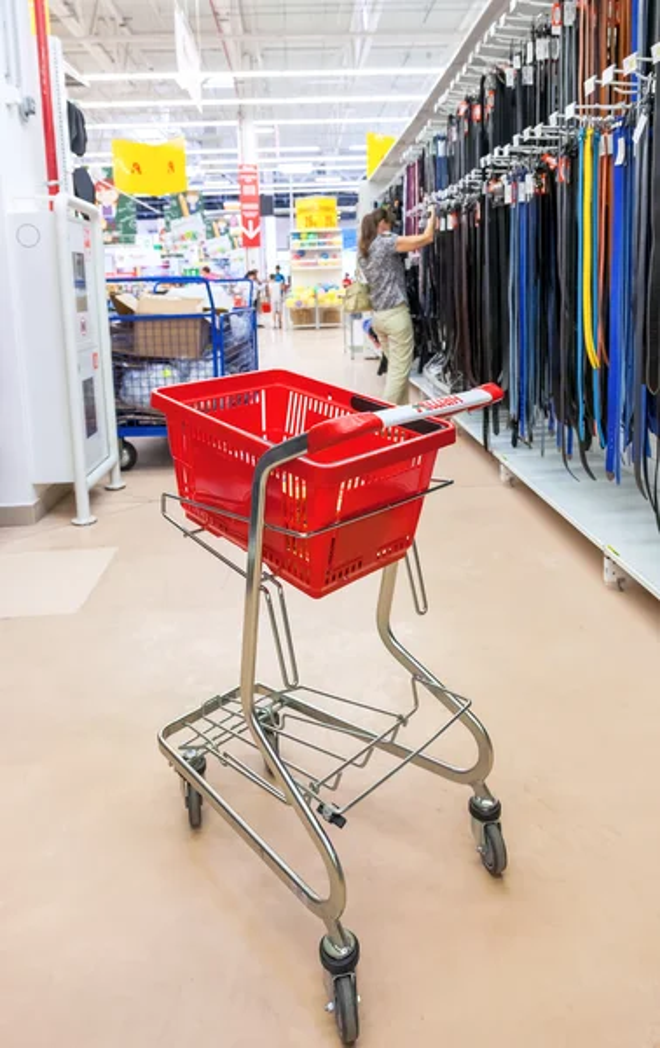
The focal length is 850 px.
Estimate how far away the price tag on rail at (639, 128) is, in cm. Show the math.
Edges: (645, 113), (633, 143)
Real span ≈ 11.3 cm
Apparent span = sqrt((645 - 633)^2 + (143 - 113)^2) = 32 px
Distance = focal length * real span / apparent span = 850 * 11.3 / 32 = 300.2 cm
